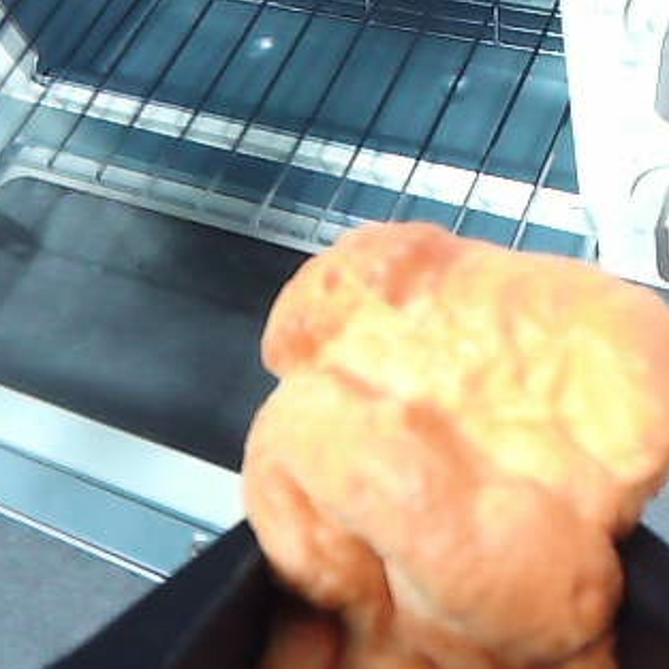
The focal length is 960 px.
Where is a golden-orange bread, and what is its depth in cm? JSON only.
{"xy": [469, 413], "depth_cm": 10.2}
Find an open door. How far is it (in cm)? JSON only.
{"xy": [54, 437], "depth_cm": 35.4}
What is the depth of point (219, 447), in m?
0.38
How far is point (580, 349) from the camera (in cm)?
10.4
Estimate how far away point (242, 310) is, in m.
0.41
